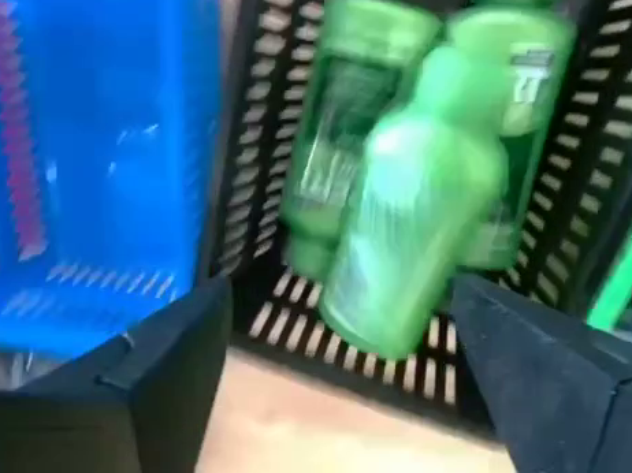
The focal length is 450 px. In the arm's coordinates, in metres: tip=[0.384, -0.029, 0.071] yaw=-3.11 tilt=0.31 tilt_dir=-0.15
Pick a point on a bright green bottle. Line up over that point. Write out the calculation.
Bright green bottle: pixel (430, 186)
Spot straight below the gripper: (377, 262)
Offset right in the picture ≈ 0.014 m
Offset up in the picture ≈ 0.026 m
Picture right, in the arm's axes = (cos(yaw), sin(yaw)) = (cos(-3.11), sin(-3.11)) = (-1.000, -0.032)
Picture up, in the arm's axes = (-sin(yaw), cos(yaw)) = (0.032, -1.000)
Move = offset right × picture right + offset up × picture up = 0.014 × (-1.000, -0.032) + 0.026 × (0.032, -1.000) = (-0.013, -0.026) m
New position = tip + move = (0.384, -0.029) + (-0.013, -0.026) = (0.371, -0.055) m
Distance to move = √((-0.013)² + (-0.026)²) = 0.029 m
Lined up before moving (within 0.02 m)? 0.029 ≥ 0.02, so no
